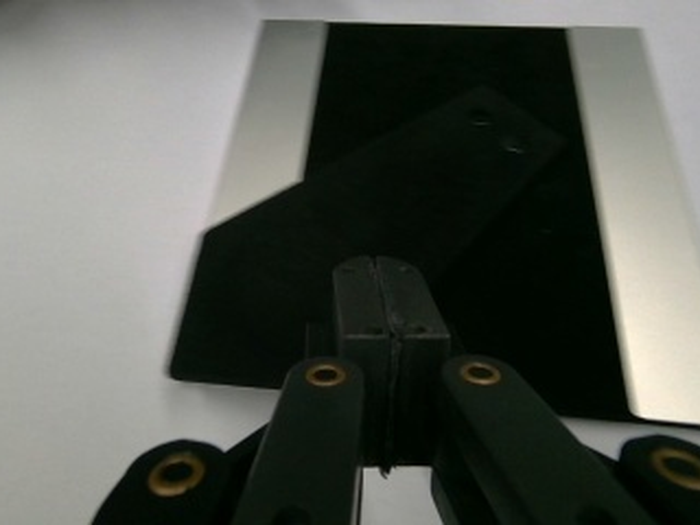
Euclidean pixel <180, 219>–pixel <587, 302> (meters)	0.137
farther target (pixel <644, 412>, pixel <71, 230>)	pixel <71, 230>
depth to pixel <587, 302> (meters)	0.150
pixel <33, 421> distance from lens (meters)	0.137
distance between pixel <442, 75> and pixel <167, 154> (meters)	0.113
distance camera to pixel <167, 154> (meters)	0.178
